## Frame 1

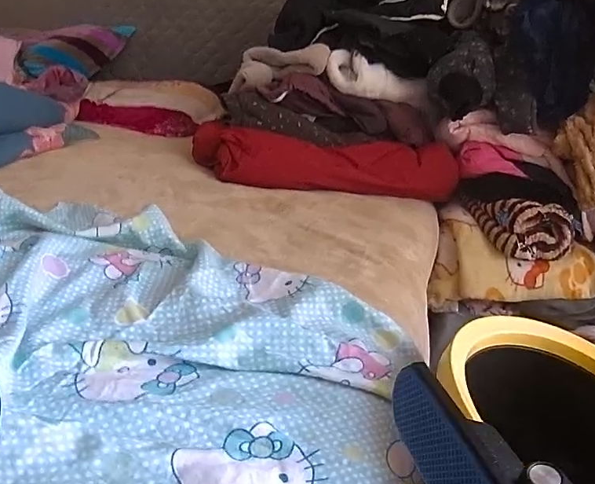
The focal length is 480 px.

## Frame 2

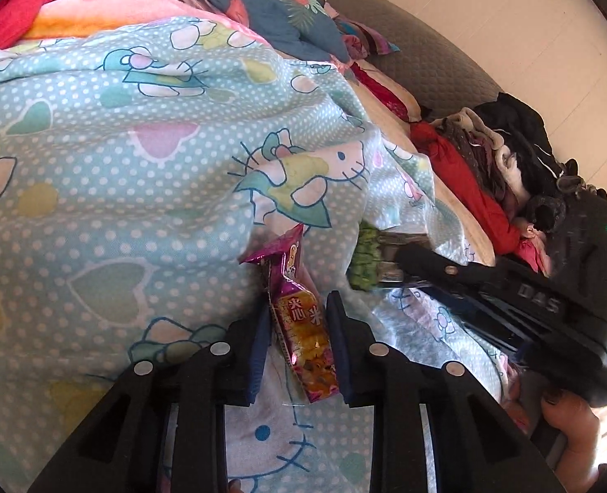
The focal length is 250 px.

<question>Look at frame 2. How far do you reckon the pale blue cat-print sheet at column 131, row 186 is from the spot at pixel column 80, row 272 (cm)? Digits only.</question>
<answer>4.3</answer>
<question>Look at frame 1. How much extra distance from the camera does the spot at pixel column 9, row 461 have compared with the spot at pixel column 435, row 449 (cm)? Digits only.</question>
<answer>12.9</answer>
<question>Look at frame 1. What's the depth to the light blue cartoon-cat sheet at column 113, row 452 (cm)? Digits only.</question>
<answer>25.1</answer>
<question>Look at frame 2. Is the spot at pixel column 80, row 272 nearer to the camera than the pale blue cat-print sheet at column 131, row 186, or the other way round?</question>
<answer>spot at pixel column 80, row 272</answer>
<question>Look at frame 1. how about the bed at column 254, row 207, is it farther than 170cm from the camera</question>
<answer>No.</answer>
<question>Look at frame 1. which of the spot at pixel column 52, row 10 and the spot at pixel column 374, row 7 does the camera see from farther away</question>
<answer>spot at pixel column 52, row 10</answer>
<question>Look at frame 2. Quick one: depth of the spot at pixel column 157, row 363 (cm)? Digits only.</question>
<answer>6.8</answer>
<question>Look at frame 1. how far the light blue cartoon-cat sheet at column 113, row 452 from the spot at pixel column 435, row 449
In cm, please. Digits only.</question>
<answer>22.2</answer>
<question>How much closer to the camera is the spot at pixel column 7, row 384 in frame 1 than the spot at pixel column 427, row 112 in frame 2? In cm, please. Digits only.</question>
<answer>84.9</answer>
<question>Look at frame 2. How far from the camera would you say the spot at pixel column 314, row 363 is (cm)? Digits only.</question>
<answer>9.8</answer>
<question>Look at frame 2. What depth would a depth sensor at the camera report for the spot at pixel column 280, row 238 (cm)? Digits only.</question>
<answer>11.1</answer>
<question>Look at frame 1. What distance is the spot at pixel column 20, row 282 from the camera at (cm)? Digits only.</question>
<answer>36.2</answer>
